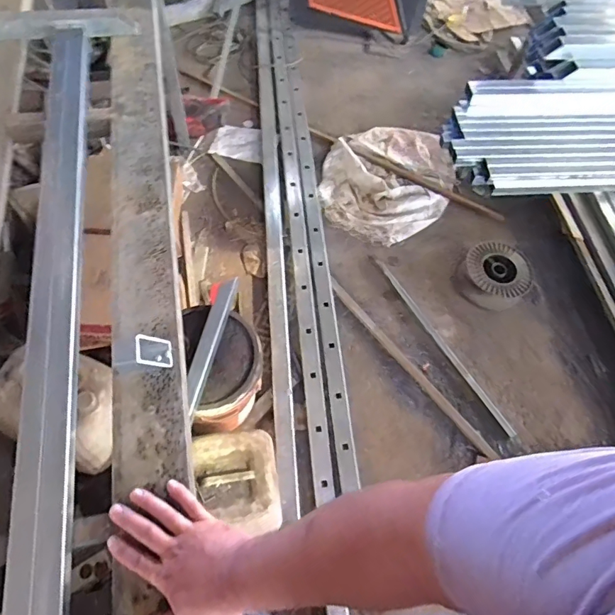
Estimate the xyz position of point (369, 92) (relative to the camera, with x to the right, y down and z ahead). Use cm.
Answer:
(27.7, -96.8, 205.3)

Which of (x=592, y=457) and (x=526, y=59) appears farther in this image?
(x=526, y=59)

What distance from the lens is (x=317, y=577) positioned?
43.5 cm

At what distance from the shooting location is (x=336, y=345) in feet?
5.036

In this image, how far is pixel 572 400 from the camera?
157.9 cm

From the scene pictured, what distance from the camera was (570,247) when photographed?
1.791 meters

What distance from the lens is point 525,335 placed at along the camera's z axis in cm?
166.7

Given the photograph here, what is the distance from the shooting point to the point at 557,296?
5.618ft

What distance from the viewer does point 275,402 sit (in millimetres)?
1432

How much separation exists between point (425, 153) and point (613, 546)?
6.460ft

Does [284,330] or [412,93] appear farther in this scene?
[412,93]

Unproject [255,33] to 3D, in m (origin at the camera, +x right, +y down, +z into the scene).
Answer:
(-0.254, -1.322, 2.187)

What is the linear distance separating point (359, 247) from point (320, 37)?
114.8 centimetres

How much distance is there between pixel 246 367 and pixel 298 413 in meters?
0.339

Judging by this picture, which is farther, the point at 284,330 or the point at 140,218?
the point at 284,330

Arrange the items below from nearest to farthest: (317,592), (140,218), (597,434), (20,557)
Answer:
(317,592)
(20,557)
(140,218)
(597,434)

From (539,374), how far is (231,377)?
3.617 feet

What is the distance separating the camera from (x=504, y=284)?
1.661 meters

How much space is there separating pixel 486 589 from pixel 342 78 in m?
2.145

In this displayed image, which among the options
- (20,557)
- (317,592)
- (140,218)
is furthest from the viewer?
(140,218)

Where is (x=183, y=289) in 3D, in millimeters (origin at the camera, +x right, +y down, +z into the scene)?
(-416, -60, 1530)

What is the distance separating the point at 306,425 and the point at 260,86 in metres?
1.480

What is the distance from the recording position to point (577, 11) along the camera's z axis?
1334 mm
